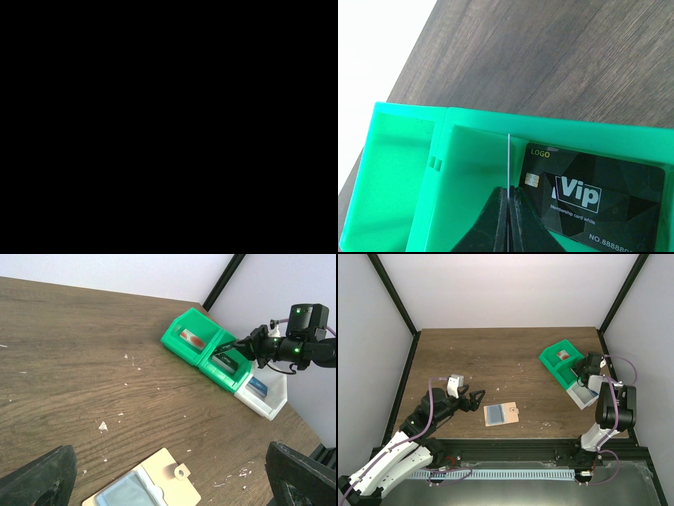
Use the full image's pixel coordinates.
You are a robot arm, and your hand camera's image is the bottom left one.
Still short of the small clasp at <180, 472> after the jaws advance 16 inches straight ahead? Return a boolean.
false
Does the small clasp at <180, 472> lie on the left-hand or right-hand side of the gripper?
right
